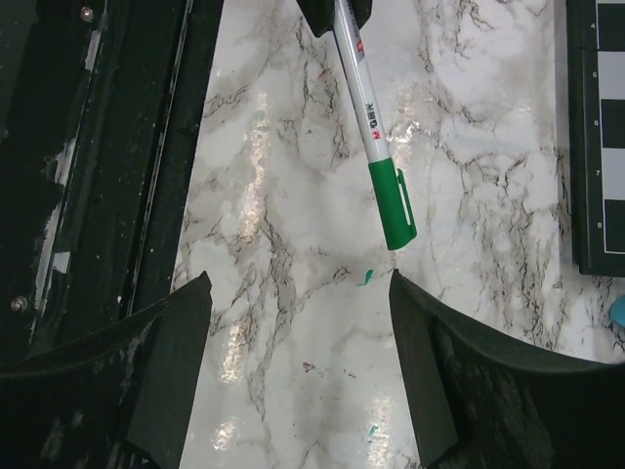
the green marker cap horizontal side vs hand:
right
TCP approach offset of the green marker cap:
1.2 inches
